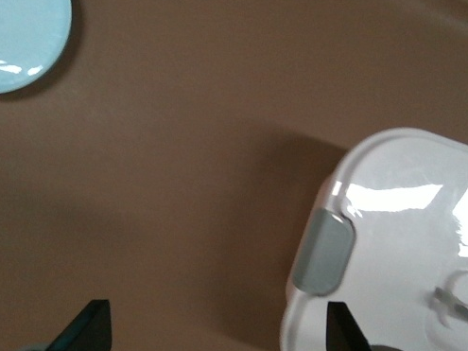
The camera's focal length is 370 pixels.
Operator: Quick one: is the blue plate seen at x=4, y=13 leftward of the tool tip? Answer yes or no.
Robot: Yes
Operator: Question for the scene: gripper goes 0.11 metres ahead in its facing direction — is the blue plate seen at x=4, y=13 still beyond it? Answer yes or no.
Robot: Yes
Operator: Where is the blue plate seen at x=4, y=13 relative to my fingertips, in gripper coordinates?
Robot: Left: 0.264 metres, up: 0.234 metres, forward: 0.276 metres
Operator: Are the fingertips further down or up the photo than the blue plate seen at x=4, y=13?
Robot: Down
